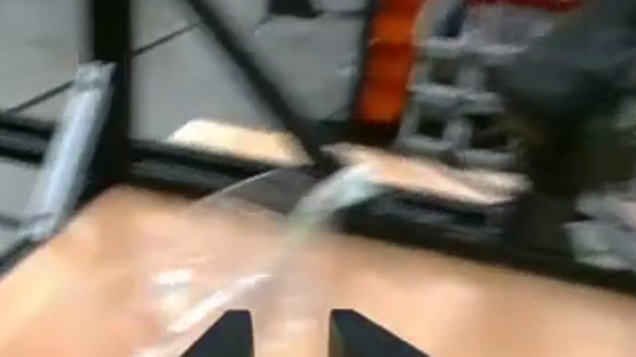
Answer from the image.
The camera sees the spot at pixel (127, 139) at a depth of 553 millimeters.
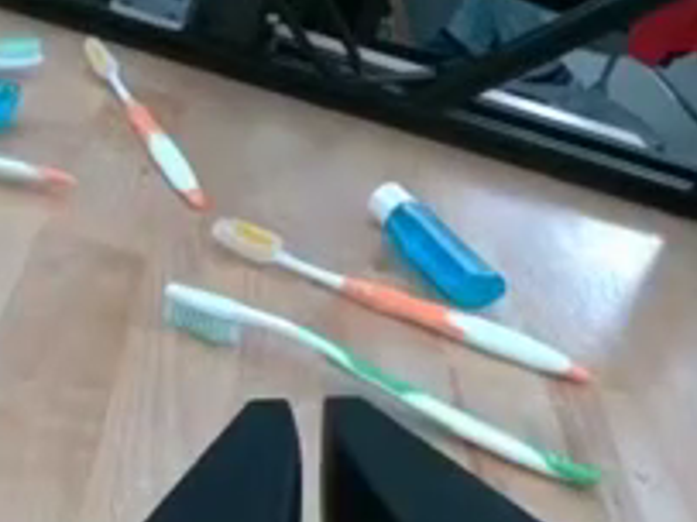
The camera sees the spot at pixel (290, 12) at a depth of 756 millimeters.
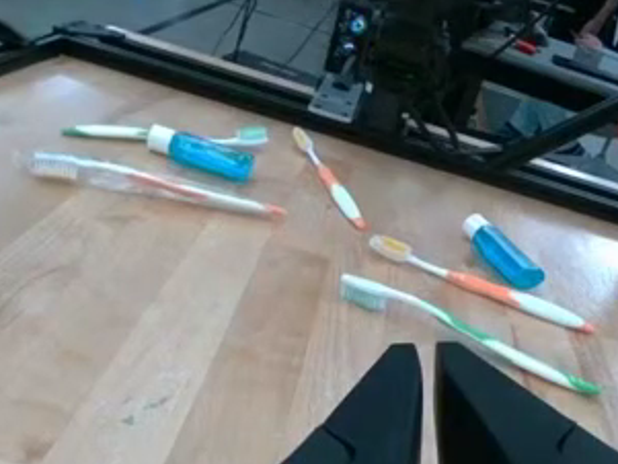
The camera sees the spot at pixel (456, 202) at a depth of 674 millimeters.
